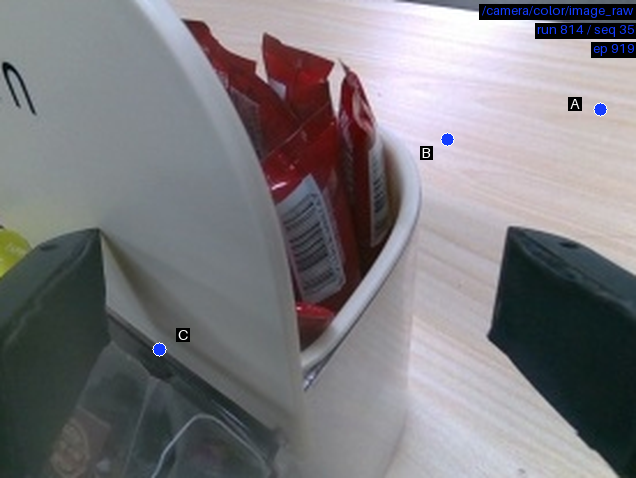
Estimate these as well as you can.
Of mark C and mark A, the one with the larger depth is mark A.
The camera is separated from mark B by 33.1 cm.
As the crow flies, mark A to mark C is 32.0 cm.
